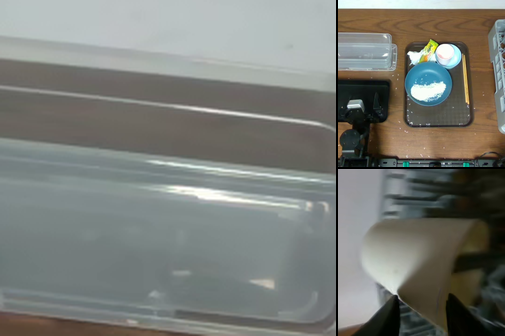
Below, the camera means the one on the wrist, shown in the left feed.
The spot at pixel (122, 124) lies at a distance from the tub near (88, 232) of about 4.5 in.
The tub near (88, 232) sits 12.3 in from the camera.
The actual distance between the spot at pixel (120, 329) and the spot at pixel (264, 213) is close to 4.0 in.
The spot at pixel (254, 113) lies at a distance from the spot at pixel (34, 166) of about 6.0 in.
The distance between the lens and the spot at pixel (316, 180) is 10.7 in.
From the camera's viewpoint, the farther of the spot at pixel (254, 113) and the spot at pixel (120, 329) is the spot at pixel (254, 113).
